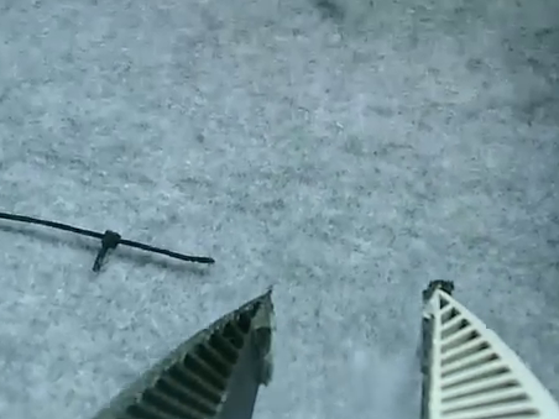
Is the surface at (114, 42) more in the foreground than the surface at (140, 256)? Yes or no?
no
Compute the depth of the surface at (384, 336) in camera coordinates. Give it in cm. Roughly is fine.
16 centimetres
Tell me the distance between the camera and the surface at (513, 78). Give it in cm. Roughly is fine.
22 centimetres
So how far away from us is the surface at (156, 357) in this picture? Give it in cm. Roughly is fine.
16 centimetres
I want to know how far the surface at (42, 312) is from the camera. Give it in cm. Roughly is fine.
17 centimetres
